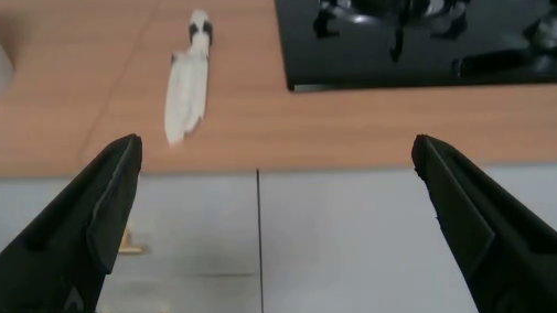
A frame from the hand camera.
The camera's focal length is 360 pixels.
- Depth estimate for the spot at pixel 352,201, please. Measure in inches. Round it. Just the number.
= 15
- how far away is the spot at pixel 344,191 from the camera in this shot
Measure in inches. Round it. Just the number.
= 14
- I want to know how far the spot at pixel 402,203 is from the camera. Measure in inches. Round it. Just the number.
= 15
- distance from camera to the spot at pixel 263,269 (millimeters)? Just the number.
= 493
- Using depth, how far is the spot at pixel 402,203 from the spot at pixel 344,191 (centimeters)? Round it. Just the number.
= 7
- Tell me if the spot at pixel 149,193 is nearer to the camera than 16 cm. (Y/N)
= N
